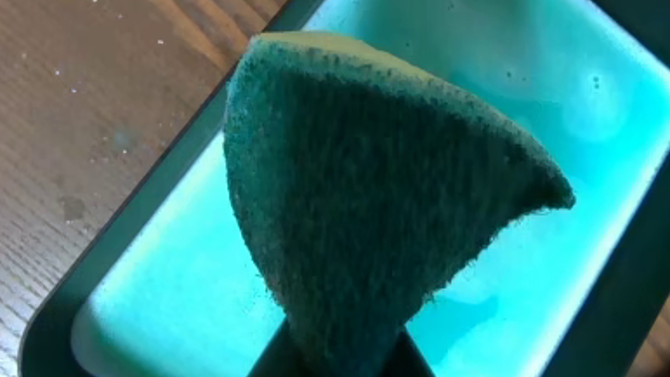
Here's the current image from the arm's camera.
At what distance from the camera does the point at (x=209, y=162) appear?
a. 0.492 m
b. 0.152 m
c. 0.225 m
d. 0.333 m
c
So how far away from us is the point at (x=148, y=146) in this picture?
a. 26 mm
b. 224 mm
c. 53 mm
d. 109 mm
b
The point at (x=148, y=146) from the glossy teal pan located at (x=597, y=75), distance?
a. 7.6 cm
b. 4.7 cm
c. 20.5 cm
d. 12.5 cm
c
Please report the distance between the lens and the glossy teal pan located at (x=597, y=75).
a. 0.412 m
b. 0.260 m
b
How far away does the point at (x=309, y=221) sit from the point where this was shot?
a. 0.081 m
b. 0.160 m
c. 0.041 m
a
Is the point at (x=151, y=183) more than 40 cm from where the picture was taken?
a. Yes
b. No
b
